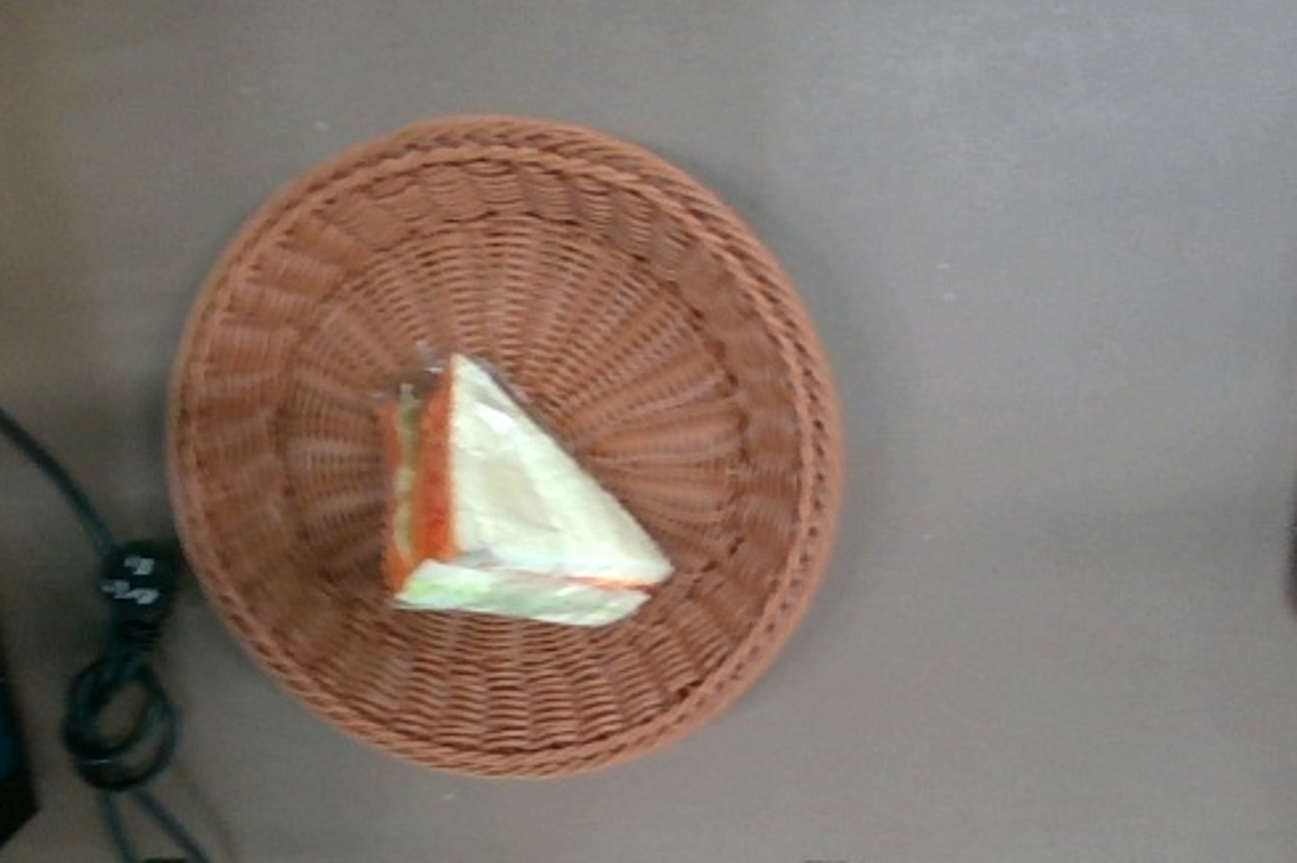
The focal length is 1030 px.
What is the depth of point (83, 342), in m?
0.494
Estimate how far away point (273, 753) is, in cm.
56.2
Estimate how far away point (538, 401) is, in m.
0.473
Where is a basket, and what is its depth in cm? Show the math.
Location: (538, 250)
Opposite edges: (170, 446), (837, 446)
Apparent span = 837 - 170 = 667 px
Actual span ≈ 28.9 cm
Depth = focal length · actual span / apparent span = 1030 · 28.9 / 667 = 44.6 cm
